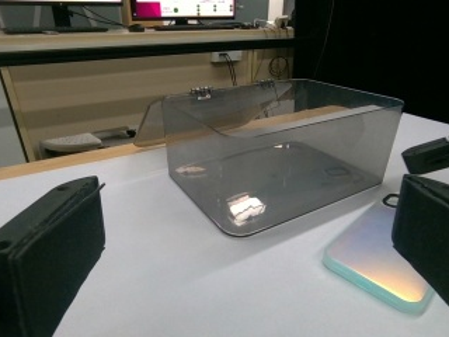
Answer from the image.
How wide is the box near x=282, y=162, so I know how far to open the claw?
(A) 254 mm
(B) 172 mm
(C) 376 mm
A

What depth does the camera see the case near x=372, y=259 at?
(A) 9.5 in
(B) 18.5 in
A

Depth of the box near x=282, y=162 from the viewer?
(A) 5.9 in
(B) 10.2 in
B

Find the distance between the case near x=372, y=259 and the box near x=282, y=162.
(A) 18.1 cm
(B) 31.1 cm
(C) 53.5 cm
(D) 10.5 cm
D

